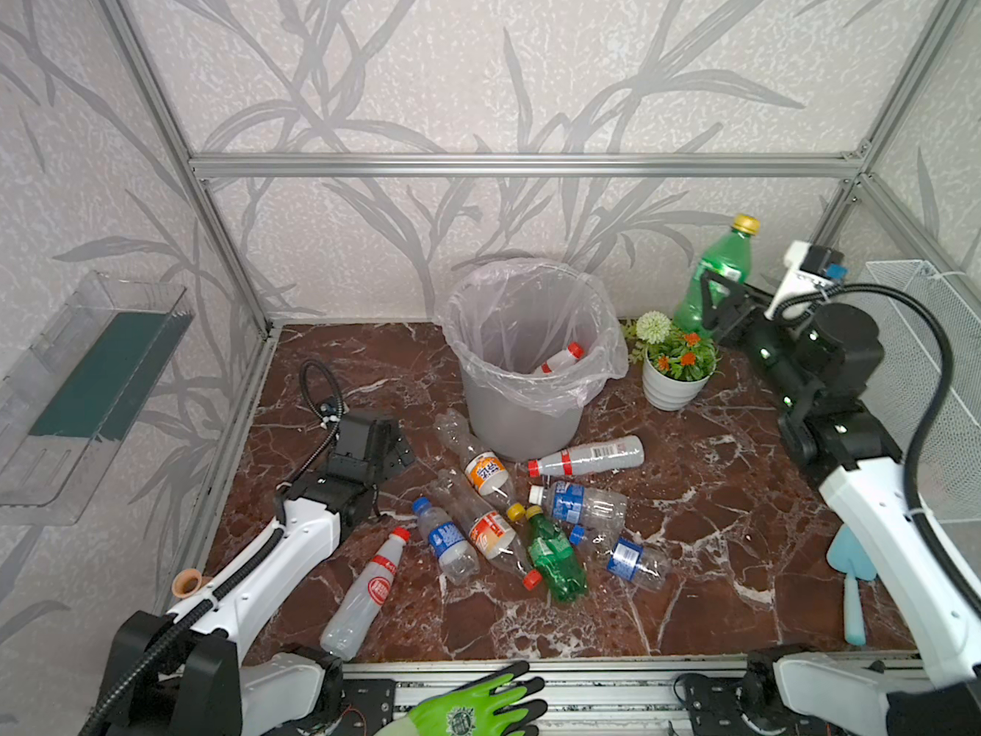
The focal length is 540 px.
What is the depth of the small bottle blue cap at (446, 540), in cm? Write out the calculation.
Endpoints: (422, 495), (470, 584)
True size ≈ 16.8 cm
Size in the image = √((470 - 422)² + (584 - 495)²) = 101 px
Distance from the camera = focal length × true size / size in the image = 540 × 16.8 / 101 = 89.8 cm
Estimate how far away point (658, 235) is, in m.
1.114
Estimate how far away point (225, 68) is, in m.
0.848
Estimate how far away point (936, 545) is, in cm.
44.6
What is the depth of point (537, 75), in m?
0.867
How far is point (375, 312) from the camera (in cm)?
125.6
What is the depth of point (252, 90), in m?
0.880
